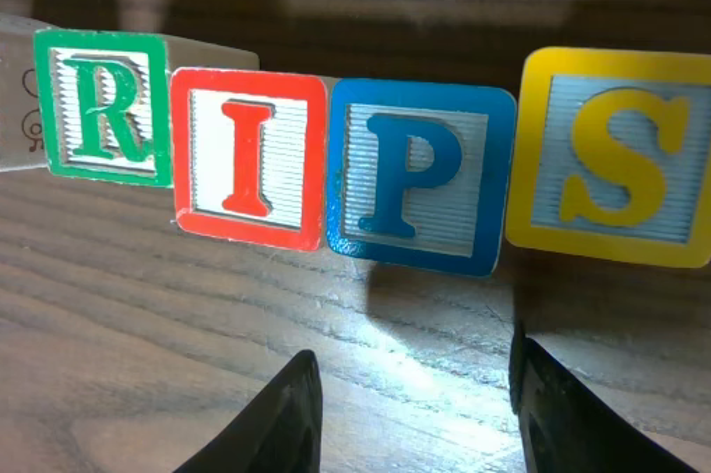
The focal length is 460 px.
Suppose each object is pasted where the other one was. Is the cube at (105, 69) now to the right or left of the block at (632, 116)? Right.
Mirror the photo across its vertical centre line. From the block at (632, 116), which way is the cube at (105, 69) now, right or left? Right.
